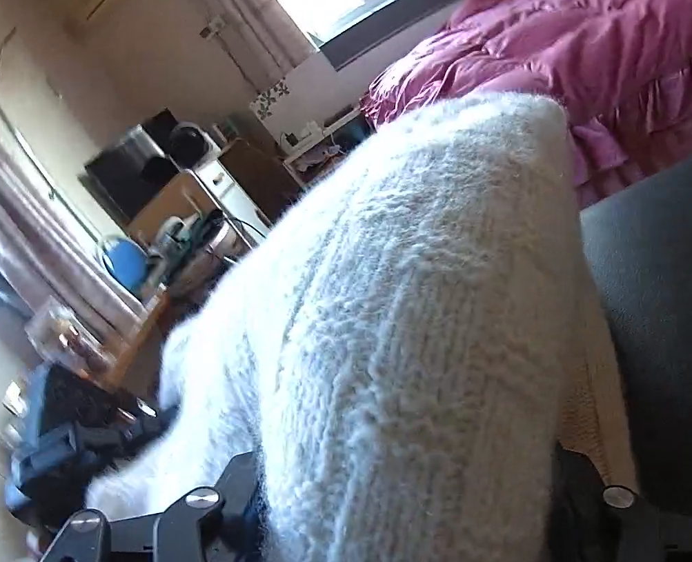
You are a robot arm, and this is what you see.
Question: Tell me how far into the scene the point at (677, 47) sits, measured from the camera. Tell me briefly.
Answer: About 43.9 centimeters from the camera.

Question: what depth is the point at (545, 44) at
Tell me briefly.
Answer: Maybe 63.3 centimeters.

Question: does the point at (630, 61) exceed 100 centimeters in distance from the camera
Return a boolean.
Answer: false

Question: Would you say the point at (329, 358) lies more than 20 centimeters from where the camera is? Return a boolean.
Answer: false

Question: Work out which of the point at (605, 231) and the point at (267, 190) is closer to the camera. Answer in a sentence.
Answer: It looks like the point at (605, 231) is nearer.

Question: please estimate depth for the point at (623, 20)
Answer in a sentence.
Answer: The depth is 49.3 centimeters.

